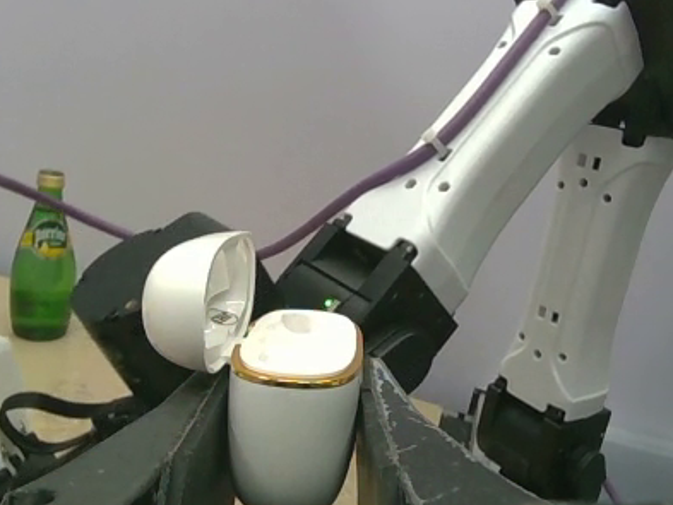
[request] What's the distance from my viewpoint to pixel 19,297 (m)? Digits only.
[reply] 0.720
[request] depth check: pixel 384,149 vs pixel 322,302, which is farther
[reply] pixel 384,149
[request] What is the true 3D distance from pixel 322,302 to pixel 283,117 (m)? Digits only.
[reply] 0.522
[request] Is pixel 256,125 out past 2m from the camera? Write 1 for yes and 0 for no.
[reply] 0
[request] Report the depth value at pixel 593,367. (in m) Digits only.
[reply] 0.440
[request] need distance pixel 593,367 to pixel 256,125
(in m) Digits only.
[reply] 0.510
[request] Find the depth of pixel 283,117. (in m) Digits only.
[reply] 0.798
